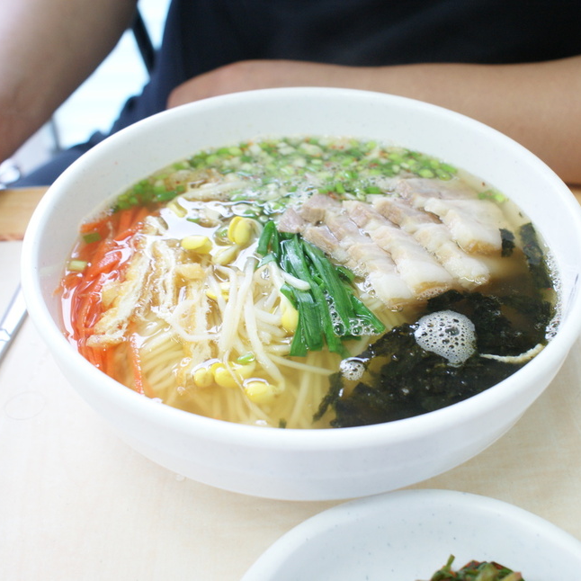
Q: how long is the noodle soup actually, not in the image
Measure in m. Leave out the unit.
A: 0.200
Q: ok so the noodle soup and the bowl rim at x=332, y=433, which one is further away from the camera in this shot
A: noodle soup
